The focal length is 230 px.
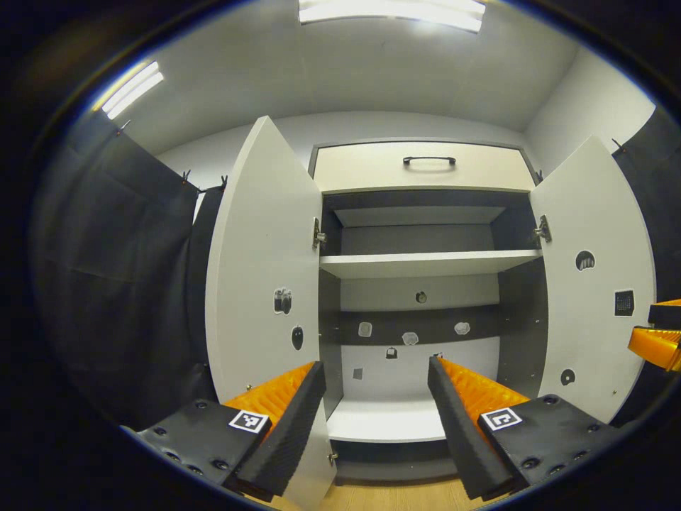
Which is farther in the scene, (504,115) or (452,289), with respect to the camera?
(504,115)

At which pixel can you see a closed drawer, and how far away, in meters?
(424, 169), 0.457 meters

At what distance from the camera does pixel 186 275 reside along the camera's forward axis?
2.765ft

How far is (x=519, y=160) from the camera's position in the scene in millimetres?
405

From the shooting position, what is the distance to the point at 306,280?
401mm

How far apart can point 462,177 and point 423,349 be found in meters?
0.584

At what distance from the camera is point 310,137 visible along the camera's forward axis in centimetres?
157.9

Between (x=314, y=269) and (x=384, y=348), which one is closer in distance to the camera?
(x=314, y=269)

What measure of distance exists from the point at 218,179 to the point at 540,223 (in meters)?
1.705

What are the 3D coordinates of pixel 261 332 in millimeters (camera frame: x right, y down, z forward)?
(-94, 100, 239)

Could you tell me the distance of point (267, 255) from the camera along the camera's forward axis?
27.7 cm

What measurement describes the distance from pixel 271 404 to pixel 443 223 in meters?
0.735

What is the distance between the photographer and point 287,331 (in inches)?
12.03

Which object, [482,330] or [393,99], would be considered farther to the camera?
[393,99]

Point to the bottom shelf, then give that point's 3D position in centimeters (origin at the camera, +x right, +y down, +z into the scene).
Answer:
(384,419), at (10.1, 53.6, 47.9)

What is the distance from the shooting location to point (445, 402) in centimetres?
8.1

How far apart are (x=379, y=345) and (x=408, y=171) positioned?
0.582 metres

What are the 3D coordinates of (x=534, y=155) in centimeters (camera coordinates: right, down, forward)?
(166.5, -103.8, 125.5)

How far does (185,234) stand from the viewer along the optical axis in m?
0.875
